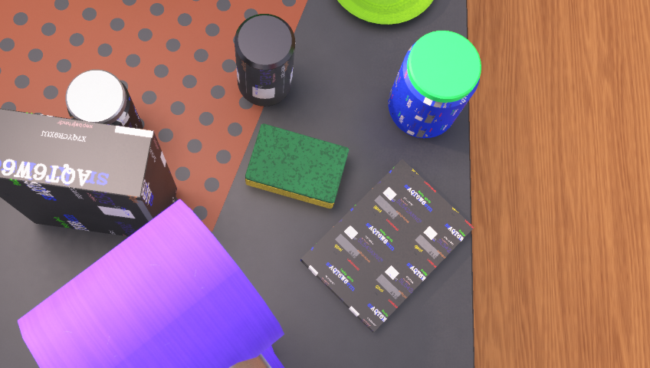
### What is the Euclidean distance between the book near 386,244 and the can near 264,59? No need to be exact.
10 in.

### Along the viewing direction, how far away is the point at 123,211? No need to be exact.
31 in.

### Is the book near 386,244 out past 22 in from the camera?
Yes.

